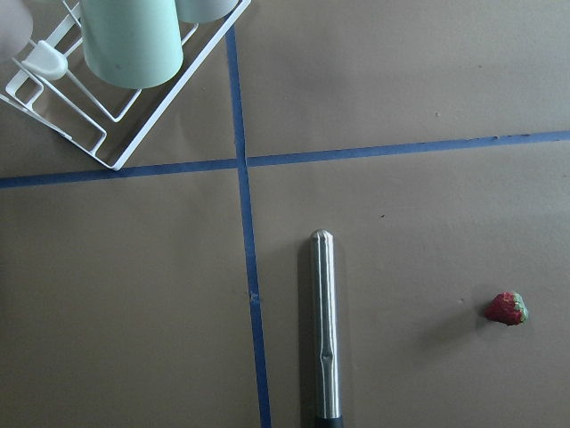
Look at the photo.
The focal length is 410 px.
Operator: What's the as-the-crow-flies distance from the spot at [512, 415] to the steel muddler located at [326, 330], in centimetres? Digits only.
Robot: 20.7
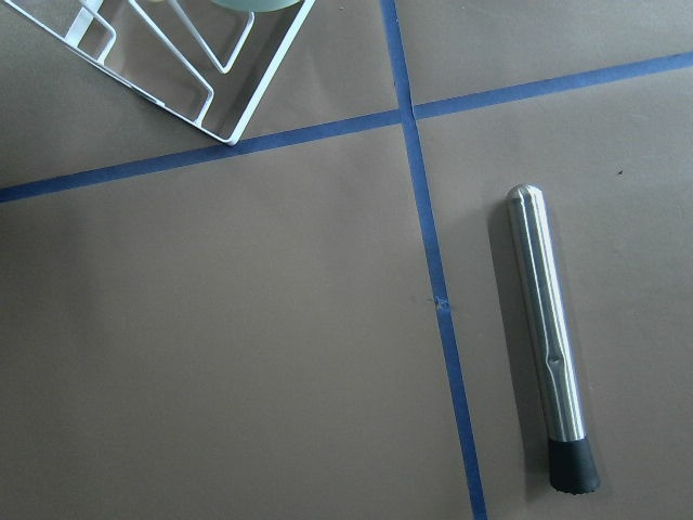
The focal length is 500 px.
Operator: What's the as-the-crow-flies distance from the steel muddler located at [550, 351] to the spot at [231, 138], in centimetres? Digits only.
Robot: 25.4
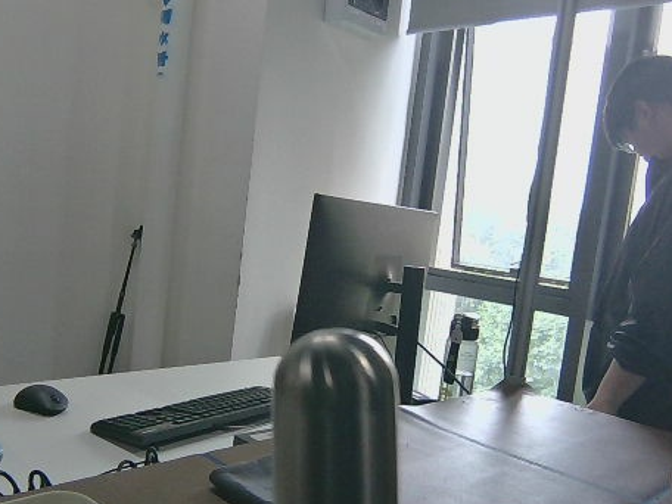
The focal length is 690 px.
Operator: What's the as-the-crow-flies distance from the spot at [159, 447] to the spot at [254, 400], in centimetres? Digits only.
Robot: 27.9
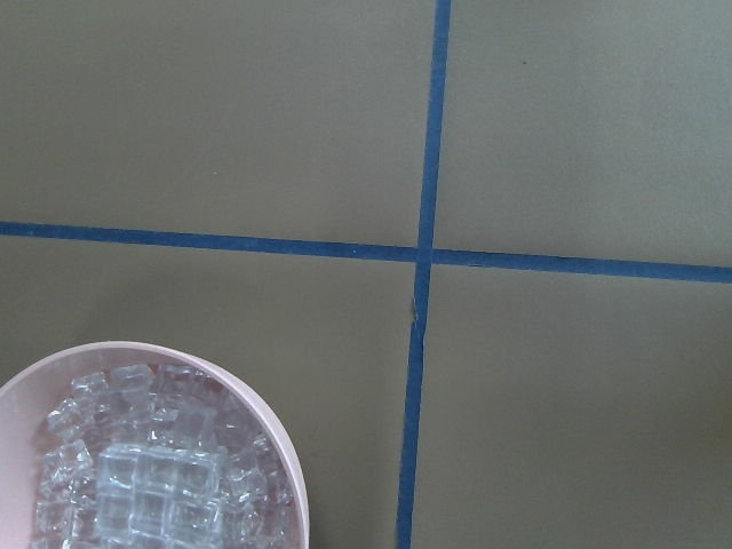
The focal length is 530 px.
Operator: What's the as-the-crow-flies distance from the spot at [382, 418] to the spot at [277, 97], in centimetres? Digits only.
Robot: 23.5
